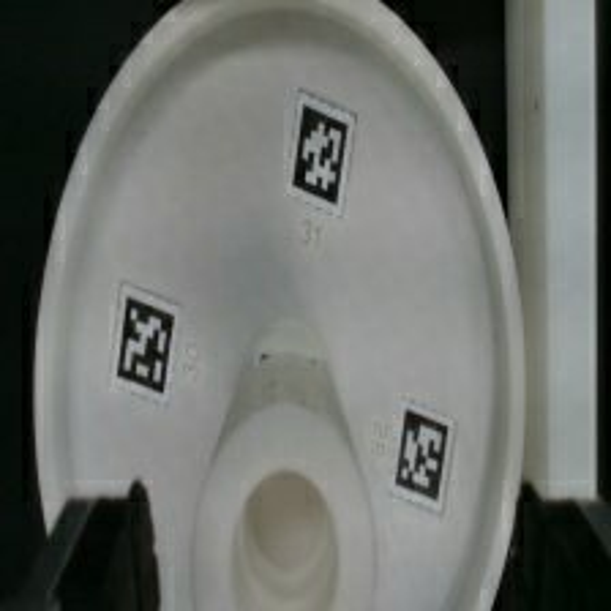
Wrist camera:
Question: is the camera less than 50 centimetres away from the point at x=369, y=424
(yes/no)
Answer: yes

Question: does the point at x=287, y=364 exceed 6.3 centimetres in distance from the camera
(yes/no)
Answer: yes

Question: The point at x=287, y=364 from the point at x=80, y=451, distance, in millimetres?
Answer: ~112 millimetres

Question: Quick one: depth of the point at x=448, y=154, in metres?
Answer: ~0.187 metres

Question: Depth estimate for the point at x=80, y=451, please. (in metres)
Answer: ~0.187 metres

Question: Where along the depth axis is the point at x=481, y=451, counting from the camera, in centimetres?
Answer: ~19.7 centimetres

